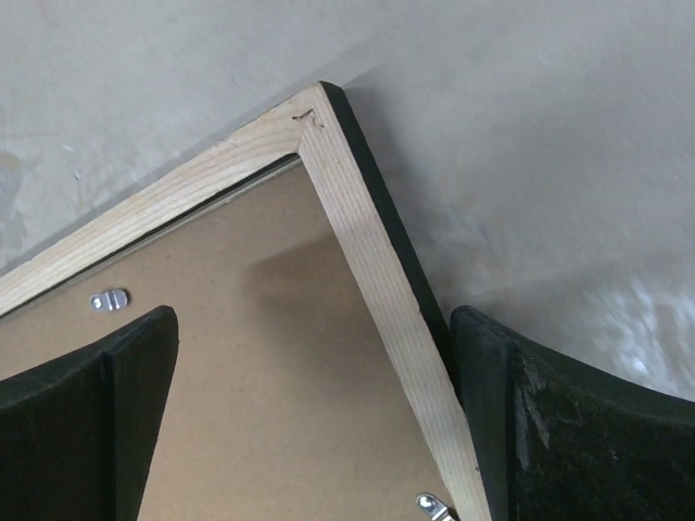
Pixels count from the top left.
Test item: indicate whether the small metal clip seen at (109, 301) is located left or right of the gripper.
Left

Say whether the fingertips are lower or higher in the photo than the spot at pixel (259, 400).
Higher

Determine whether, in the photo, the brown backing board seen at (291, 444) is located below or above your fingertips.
Below

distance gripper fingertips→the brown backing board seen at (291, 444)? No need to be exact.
Around 60 mm

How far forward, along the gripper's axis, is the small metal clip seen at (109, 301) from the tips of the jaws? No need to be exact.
Around 32 mm

